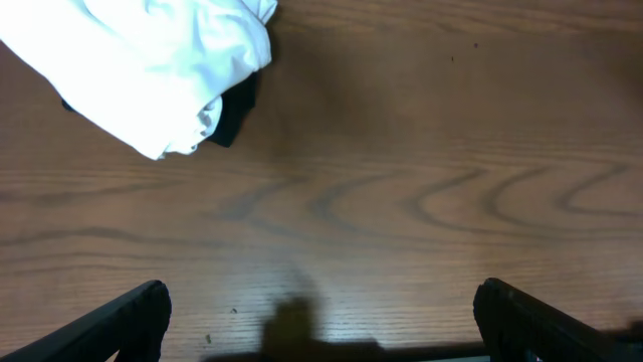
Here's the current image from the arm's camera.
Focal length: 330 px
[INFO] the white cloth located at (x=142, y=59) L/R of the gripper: left
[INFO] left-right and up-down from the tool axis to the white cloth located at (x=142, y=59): left by 6.2 inches; up by 1.7 inches
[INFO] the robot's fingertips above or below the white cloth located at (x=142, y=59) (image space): below
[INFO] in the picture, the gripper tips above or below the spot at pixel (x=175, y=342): above
